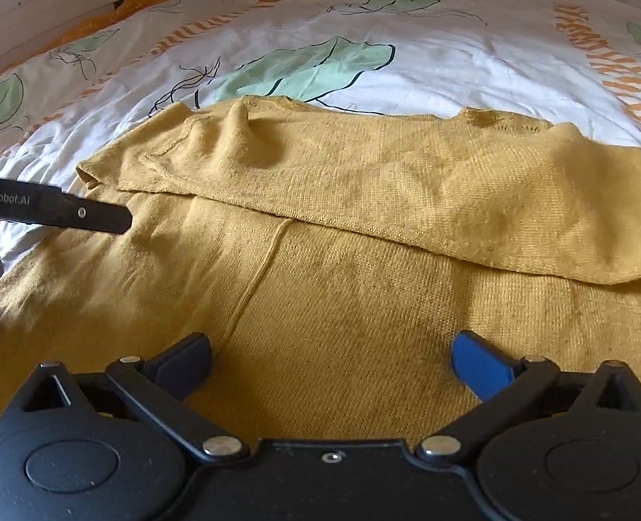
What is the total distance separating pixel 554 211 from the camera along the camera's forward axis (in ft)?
0.50

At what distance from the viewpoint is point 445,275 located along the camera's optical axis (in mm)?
145

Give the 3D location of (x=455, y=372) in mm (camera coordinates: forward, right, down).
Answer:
(115, 45, 38)

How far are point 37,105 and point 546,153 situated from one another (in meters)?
0.79

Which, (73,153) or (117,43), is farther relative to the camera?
(117,43)

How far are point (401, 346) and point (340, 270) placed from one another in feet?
0.14

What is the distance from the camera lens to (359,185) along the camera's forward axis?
0.19m

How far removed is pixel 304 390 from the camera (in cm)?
11.8

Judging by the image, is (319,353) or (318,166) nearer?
(319,353)

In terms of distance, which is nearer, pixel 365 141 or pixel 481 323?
pixel 481 323

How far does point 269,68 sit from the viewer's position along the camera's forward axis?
0.42 metres

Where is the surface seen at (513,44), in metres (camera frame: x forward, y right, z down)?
(0.410, 0.273, -0.307)

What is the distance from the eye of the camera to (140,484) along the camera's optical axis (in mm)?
44

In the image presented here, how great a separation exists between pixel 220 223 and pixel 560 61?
0.46 metres

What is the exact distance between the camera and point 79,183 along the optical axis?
26.6 centimetres

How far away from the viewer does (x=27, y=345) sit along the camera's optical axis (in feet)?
0.48

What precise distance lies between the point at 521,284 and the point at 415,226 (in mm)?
54
